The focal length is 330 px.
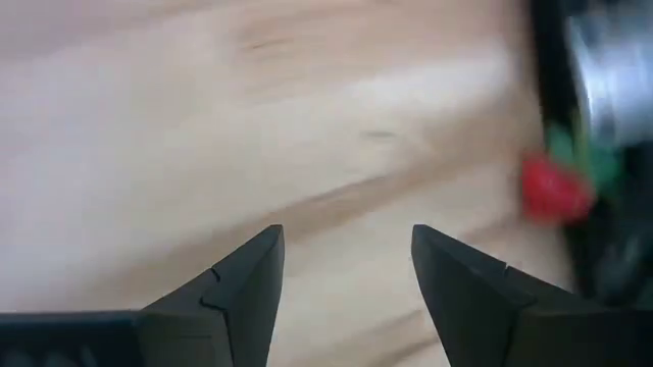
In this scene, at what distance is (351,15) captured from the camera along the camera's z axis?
0.146 m

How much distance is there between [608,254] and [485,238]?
0.220 ft

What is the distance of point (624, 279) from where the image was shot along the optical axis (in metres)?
0.178

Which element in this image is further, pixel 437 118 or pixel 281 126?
pixel 437 118

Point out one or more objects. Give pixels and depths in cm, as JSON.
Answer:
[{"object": "blurred red berry", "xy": [556, 188], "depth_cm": 17.4}]

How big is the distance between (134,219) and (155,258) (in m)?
0.017

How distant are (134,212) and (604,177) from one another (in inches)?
8.14

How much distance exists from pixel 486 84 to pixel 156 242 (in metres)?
0.171

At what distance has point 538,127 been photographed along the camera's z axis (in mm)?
183

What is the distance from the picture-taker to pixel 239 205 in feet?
0.456

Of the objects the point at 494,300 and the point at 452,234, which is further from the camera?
the point at 452,234

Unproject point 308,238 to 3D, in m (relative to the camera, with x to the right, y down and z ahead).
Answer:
(-0.007, 0.024, 0.149)

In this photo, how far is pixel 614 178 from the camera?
0.151m

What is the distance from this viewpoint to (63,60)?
11.7cm

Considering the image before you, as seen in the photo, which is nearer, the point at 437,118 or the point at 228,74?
the point at 228,74

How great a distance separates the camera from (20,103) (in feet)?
0.377

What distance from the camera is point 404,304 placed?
0.166 m

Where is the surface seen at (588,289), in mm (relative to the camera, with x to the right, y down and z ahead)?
(151, 61, 190)
